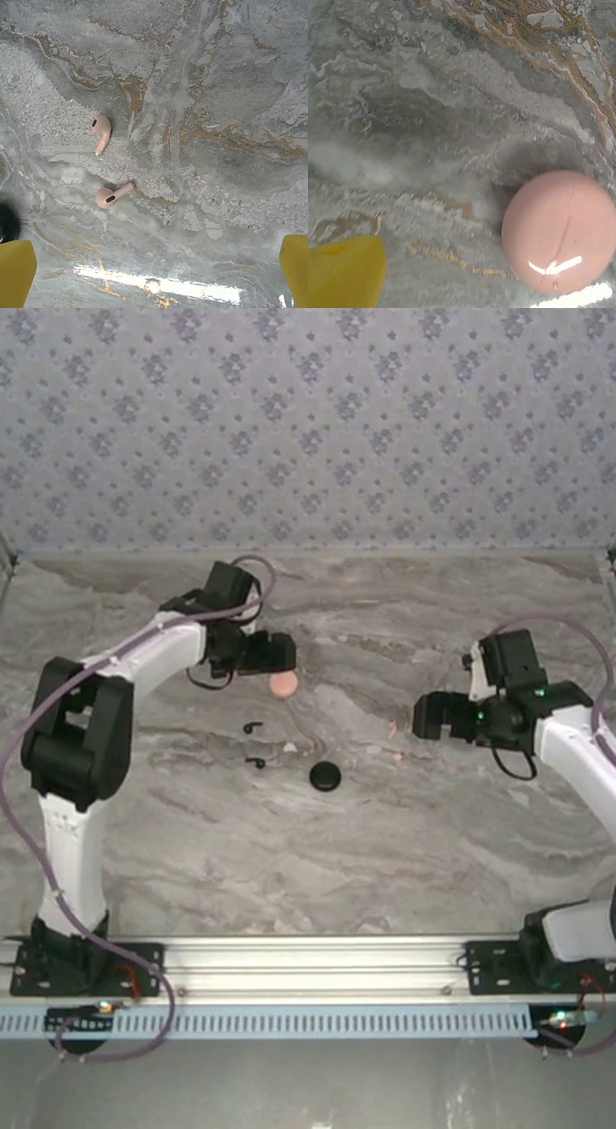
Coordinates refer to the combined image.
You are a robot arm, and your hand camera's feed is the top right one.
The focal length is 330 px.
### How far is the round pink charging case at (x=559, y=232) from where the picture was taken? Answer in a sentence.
Relative to the camera, the round pink charging case at (x=559, y=232) sits at a depth of 4.8 inches.

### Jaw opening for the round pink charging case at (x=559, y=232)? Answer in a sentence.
A gripper closing on the round pink charging case at (x=559, y=232) needs an opening of about 1.9 inches.

